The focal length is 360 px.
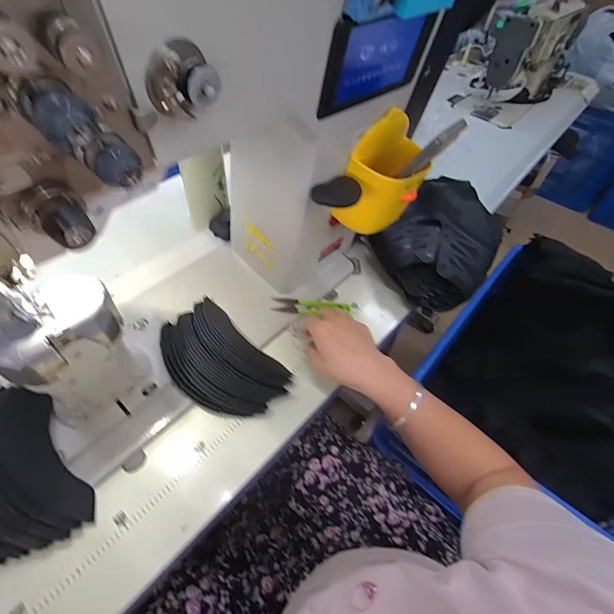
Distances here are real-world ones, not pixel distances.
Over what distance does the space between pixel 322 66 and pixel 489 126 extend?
3.204 ft

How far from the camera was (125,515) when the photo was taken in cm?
37.4

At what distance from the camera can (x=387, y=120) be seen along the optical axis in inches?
15.68

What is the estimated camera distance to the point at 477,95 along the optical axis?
3.673 feet

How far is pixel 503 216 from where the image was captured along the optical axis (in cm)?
175.9

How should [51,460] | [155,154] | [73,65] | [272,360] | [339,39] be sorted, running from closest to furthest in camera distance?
1. [73,65]
2. [155,154]
3. [339,39]
4. [51,460]
5. [272,360]

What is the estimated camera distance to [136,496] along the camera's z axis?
386 millimetres

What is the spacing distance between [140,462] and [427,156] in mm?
464

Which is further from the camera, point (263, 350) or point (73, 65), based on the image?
point (263, 350)

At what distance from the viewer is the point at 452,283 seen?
54.3 centimetres

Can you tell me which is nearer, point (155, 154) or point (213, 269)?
point (155, 154)

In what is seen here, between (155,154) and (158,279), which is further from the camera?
(158,279)

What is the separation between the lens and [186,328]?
0.467 meters

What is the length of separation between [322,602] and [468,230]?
53.8 centimetres

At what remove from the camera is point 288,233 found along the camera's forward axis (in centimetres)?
46.0

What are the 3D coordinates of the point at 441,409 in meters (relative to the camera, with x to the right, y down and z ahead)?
(0.149, 0.114, 0.398)

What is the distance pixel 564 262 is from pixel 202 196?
713 millimetres

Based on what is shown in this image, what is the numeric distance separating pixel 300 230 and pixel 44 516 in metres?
0.403

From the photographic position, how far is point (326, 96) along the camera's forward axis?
30.2 cm

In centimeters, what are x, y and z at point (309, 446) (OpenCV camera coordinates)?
(0.3, 22.2, 57.0)

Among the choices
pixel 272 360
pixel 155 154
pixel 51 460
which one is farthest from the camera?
pixel 272 360

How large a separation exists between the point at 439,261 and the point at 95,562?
21.96 inches

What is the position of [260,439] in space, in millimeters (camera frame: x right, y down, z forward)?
(-56, 160, 433)
